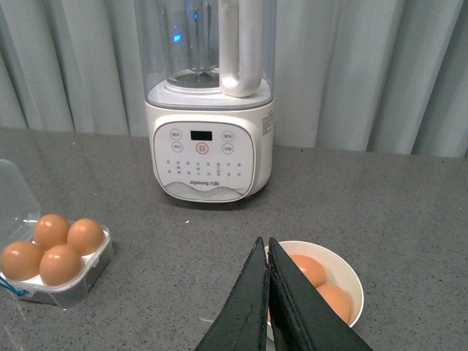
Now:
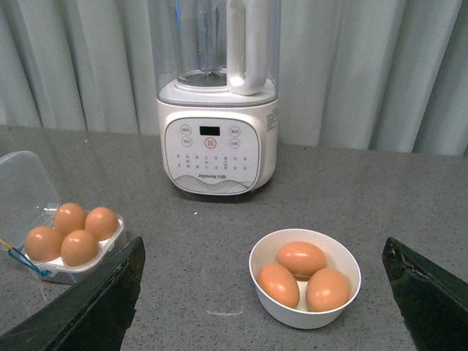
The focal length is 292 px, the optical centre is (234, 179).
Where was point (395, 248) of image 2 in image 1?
on the gripper
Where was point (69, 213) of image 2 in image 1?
[50, 225]
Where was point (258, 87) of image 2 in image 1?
[253, 88]
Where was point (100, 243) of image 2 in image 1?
[83, 258]
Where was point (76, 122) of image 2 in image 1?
[63, 123]
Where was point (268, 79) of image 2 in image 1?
[263, 79]
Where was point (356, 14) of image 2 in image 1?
[354, 11]
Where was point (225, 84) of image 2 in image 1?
[218, 85]
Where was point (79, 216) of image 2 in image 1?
[61, 228]
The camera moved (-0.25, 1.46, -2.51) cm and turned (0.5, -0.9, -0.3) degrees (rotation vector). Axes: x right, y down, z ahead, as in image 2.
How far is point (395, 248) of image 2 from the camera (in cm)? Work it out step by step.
Match in image 1: it moves with the camera, so can't triangulate
Depth ≈ 9.4 cm
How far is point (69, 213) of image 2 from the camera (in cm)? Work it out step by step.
Match in image 1: (50, 225)
Lens distortion: small
With the camera's turn undone = (50, 225) rotated by (-0.5, 0.9, 0.3) degrees = (56, 226)
Shift in x = 56 - 69 = -13 px
Pixels from centre = 56 - 234 = -178 px
Depth = (focal length · move right - pixels from centre · move ahead) / shift = (292 · (-0.25) - (-178) · (-2.51)) / (-13) = (-73 - 446.78) / (-13) = -519.78 / (-13) = 40.0 cm
